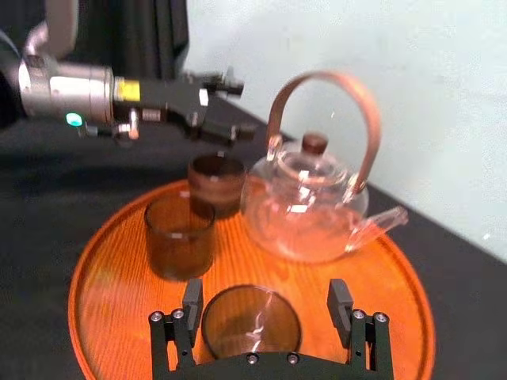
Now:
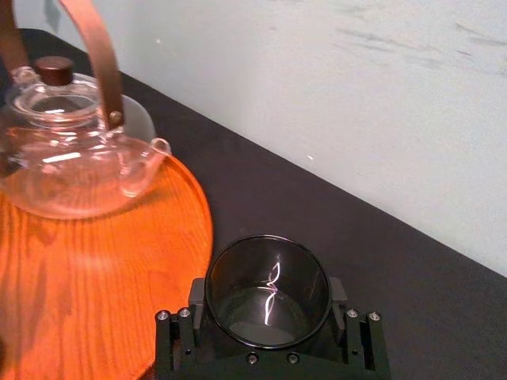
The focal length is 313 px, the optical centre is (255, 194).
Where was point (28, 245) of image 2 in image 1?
[270, 278]
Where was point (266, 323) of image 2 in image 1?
out of view
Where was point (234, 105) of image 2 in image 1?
[403, 177]
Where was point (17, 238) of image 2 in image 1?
[259, 270]
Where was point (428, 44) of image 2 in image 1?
out of view
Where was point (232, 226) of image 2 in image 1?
[428, 291]
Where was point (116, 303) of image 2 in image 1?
hidden
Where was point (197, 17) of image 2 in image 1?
[382, 101]
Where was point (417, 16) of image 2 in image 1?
out of view
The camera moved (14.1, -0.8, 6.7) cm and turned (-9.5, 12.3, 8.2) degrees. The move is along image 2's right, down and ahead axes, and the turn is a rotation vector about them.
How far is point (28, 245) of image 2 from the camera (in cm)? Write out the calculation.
Same point in image 1: (270, 278)
Lens distortion: small
Without the rotation = (270, 278) rotated by (9.5, -12.3, -8.2) degrees = (211, 227)
Parallax in x = 211 - 28 = 183 px
Pixels from centre = 211 - 255 = -44 px
Depth = (focal length * move right - pixels from centre * move ahead) / parallax = (313 * 14.1 - (-44) * 6.7) / 183 = (4413.3 - (-294.8)) / 183 = 4708.1 / 183 = 25.7 cm
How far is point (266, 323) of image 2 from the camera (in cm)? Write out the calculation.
Same point in image 1: out of view, so can't triangulate
Depth by eye: about 18.6 cm
